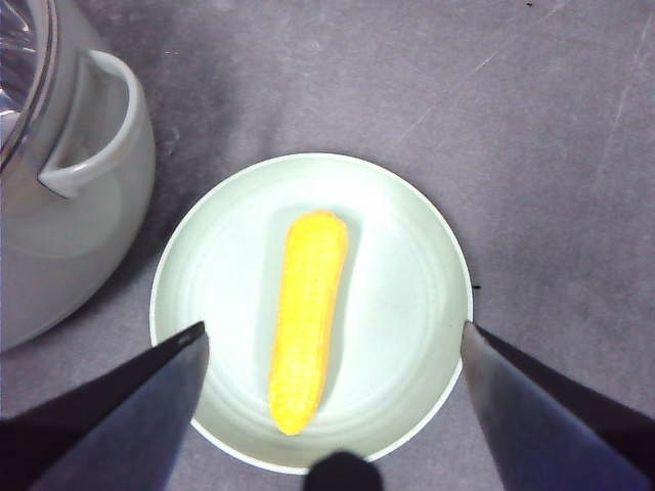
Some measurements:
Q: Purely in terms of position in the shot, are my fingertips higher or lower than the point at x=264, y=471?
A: higher
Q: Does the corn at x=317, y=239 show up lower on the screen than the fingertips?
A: no
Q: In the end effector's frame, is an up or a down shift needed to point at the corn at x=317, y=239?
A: down
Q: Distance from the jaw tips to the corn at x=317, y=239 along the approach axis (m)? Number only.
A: 0.150
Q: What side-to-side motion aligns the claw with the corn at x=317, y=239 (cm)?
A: left: 1.1
